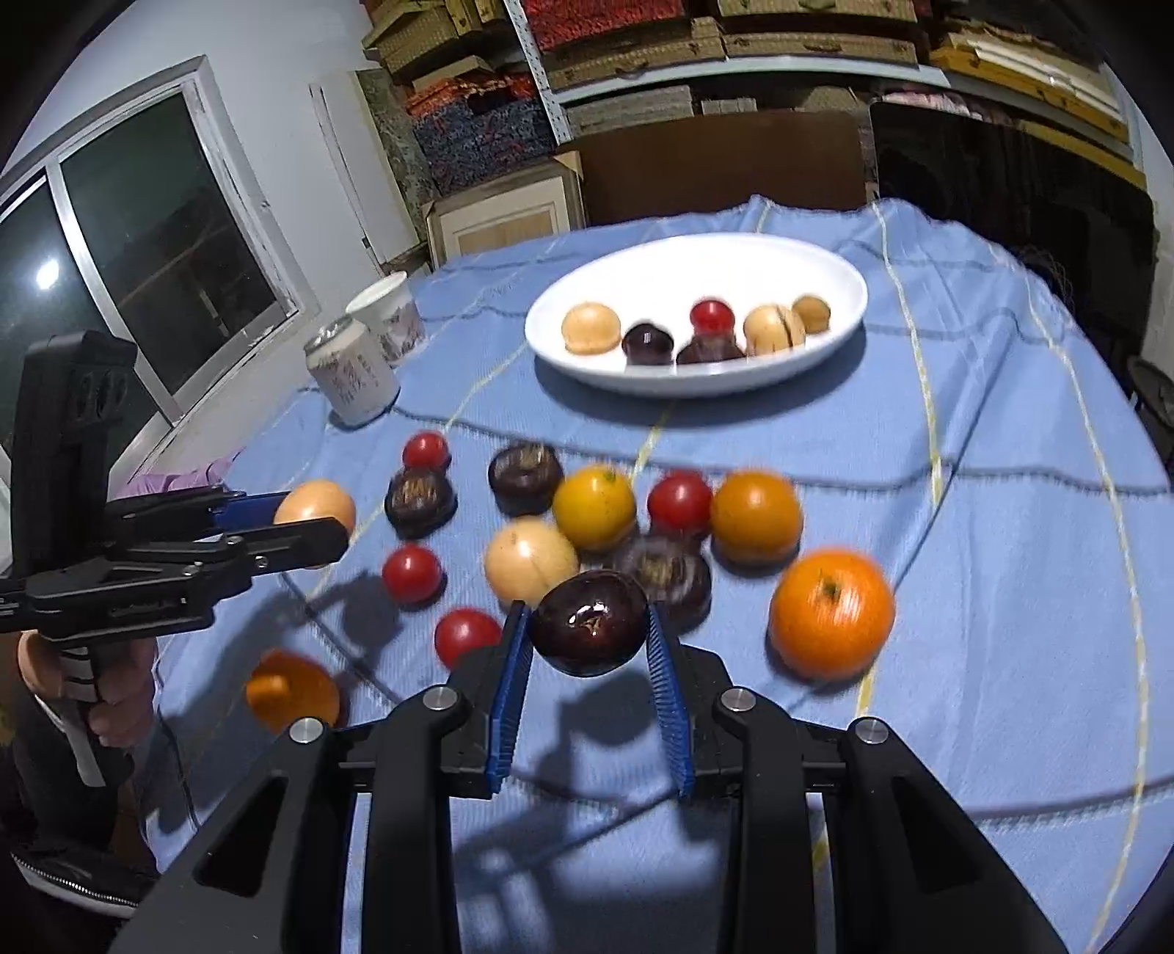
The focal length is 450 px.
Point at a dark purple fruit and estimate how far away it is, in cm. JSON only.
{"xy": [591, 624], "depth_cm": 10.6}
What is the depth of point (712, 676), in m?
0.09
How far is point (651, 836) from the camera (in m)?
0.12
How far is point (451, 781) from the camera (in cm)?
6.2
